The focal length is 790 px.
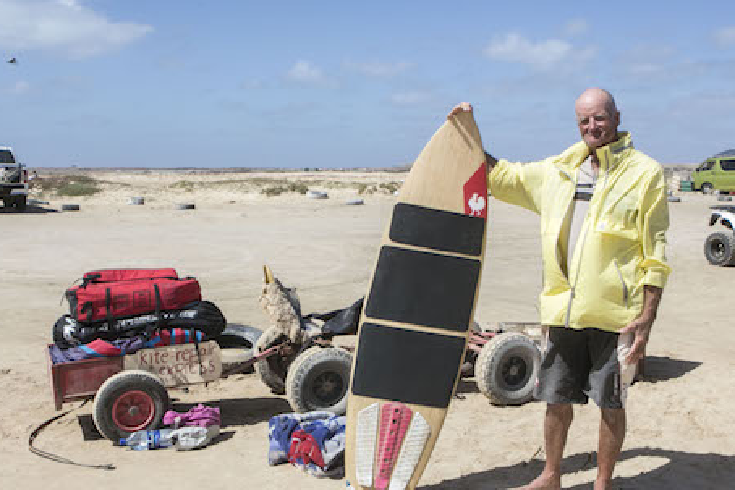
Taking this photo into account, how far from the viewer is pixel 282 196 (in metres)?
31.9

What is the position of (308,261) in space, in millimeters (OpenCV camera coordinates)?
(-1128, 310, 14963)

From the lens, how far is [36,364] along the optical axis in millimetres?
7560

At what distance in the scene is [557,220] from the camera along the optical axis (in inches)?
160

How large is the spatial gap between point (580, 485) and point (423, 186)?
1.97 m

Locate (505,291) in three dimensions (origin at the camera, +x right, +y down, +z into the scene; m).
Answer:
(2.16, 0.73, 12.34)

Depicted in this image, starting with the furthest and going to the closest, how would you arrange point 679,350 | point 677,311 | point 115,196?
point 115,196, point 677,311, point 679,350

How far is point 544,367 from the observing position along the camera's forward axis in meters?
4.17

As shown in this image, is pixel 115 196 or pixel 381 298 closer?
pixel 381 298

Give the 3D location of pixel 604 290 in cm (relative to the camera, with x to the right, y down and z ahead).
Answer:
(116, 22, 390)

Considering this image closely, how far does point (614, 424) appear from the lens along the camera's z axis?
4.10 m

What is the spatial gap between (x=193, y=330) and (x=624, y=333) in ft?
10.8

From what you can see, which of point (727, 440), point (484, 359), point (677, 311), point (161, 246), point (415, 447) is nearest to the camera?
point (415, 447)

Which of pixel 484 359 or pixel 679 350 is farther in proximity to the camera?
pixel 679 350

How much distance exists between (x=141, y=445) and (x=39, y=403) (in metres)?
1.49

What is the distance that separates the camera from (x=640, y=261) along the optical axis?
3.95 meters

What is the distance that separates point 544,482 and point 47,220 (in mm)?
19890

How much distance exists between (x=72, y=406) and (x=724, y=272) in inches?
467

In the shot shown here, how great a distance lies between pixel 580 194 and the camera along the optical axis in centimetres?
418

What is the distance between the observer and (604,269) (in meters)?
3.91

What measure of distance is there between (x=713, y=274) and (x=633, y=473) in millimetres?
10340

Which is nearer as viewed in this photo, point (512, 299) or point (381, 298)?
point (381, 298)

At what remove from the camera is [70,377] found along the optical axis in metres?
5.46
